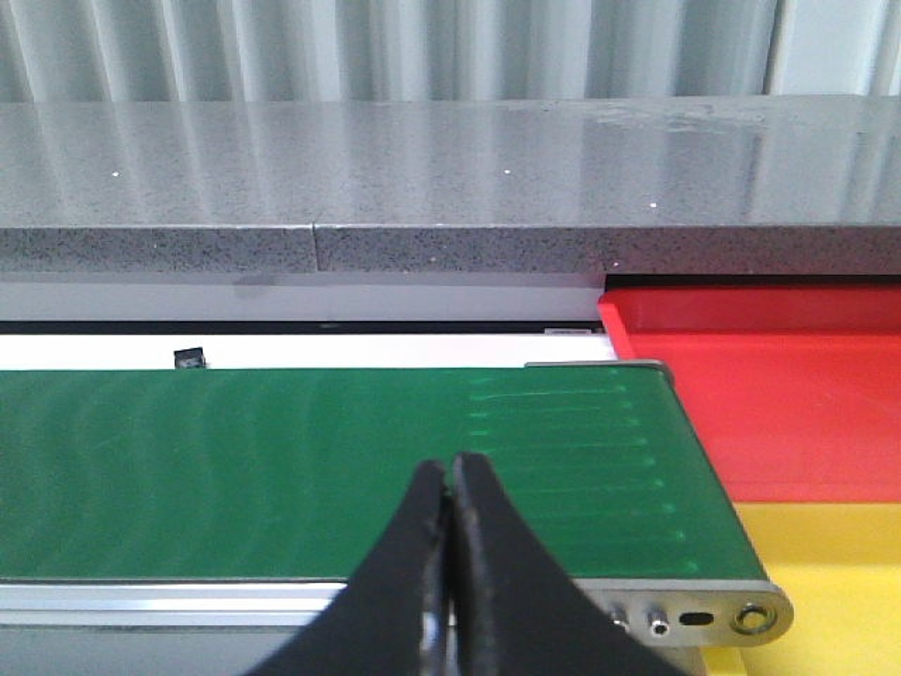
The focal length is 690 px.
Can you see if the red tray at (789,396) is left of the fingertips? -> Nope
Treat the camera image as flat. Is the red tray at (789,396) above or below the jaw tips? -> Above
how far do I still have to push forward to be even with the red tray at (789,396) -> About 0.321 metres
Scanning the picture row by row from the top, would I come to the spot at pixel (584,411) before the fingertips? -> Yep
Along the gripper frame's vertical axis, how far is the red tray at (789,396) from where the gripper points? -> Down 0.138 metres
